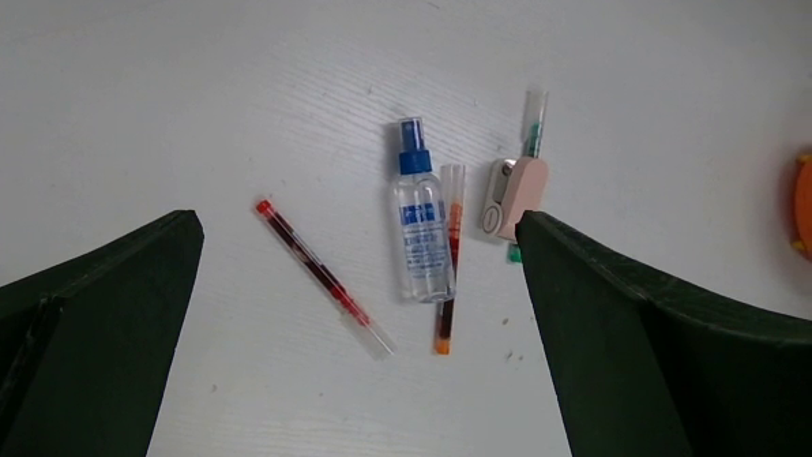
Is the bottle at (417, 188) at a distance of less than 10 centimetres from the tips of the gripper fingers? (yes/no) no
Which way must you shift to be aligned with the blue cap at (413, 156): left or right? right
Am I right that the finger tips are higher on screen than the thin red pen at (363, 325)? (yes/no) yes
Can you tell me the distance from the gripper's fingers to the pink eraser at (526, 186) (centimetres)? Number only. 26.6
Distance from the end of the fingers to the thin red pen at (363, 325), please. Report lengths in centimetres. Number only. 24.5
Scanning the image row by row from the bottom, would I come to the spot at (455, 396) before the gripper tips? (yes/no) yes
